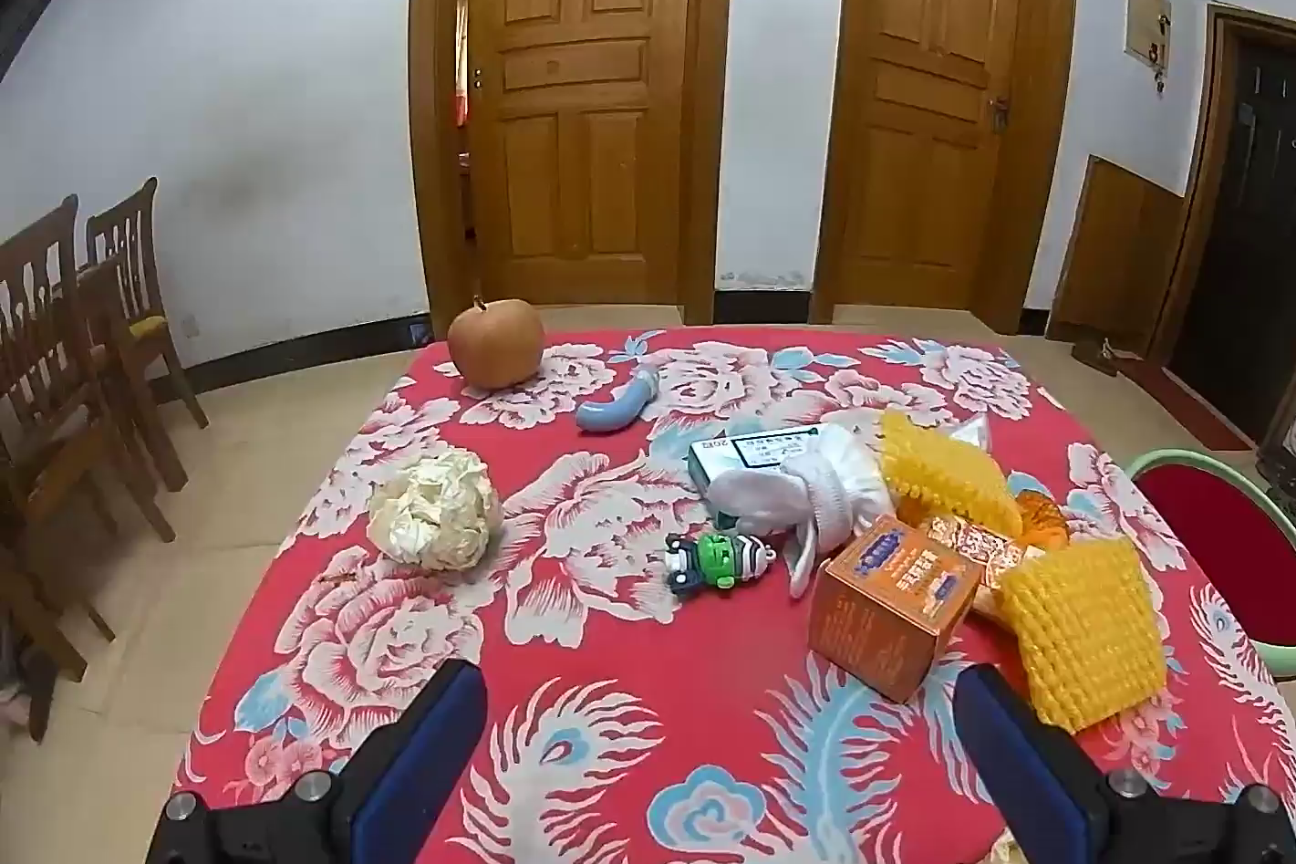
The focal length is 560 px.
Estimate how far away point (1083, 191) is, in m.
1.711
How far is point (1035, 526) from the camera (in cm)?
25.1
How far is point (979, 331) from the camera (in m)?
2.108
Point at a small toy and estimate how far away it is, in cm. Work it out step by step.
Pixel: (701, 561)
Opposite edges: (666, 565), (773, 559)
Size in pixels = √((773 − 666)² + (565 − 559)²) = 107 px
Actual size ≈ 4.7 cm
Depth = focal length × actual size / size in pixels = 560 × 4.7 / 107 = 24.6 cm
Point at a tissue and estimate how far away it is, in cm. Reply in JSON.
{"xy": [438, 512], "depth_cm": 21.7}
